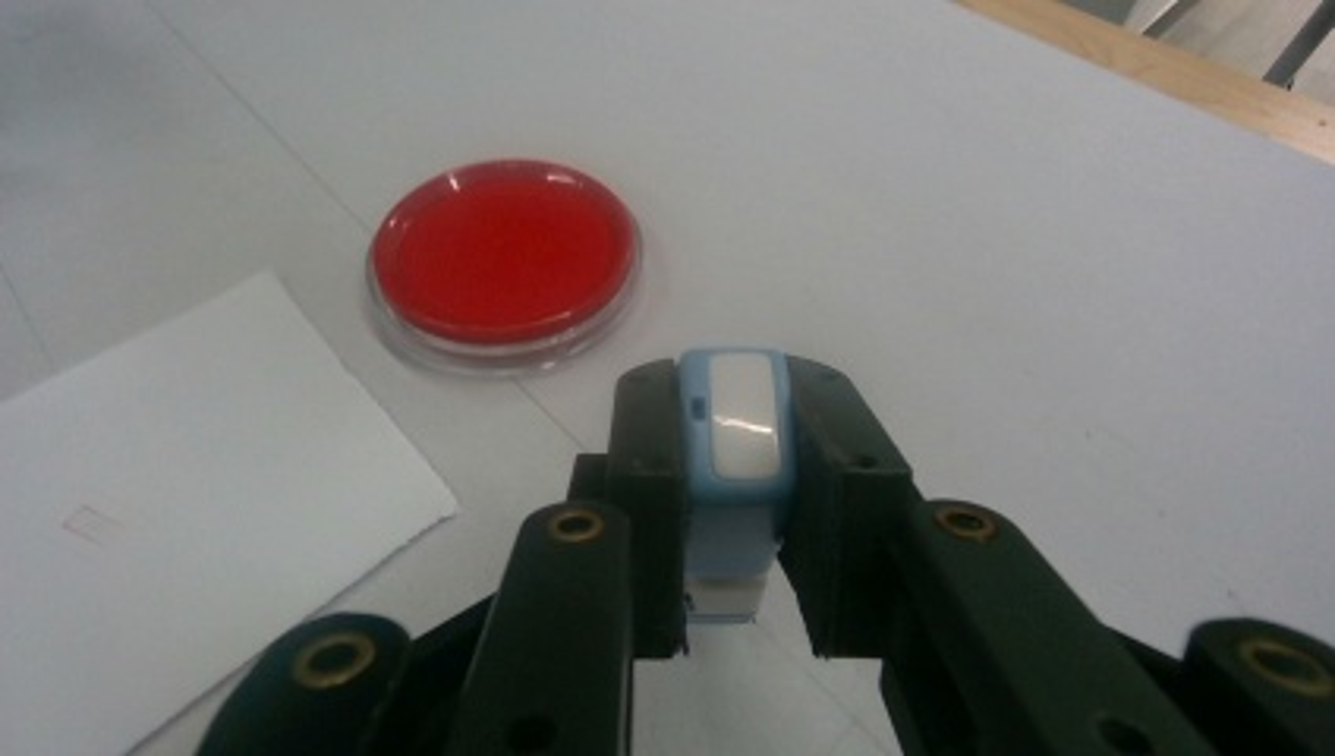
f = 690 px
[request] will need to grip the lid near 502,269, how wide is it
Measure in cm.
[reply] 7.6 centimetres
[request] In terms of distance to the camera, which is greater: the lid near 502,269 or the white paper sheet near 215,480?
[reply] The lid
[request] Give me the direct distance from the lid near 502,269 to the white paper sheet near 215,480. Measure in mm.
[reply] 90 millimetres
